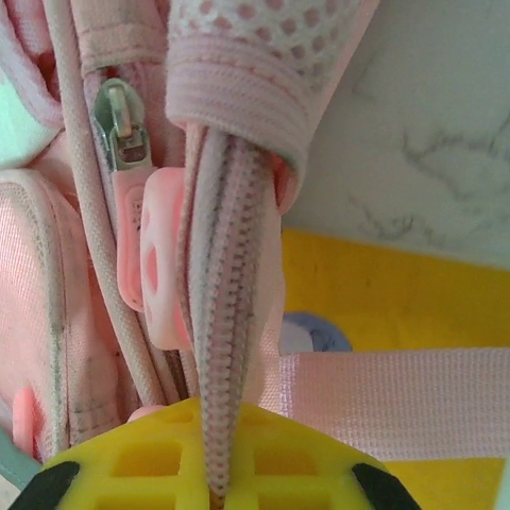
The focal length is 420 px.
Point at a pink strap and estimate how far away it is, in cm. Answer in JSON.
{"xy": [418, 403], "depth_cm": 11.7}
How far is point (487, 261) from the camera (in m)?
0.120
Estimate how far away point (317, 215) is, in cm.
15.6
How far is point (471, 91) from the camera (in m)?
0.119
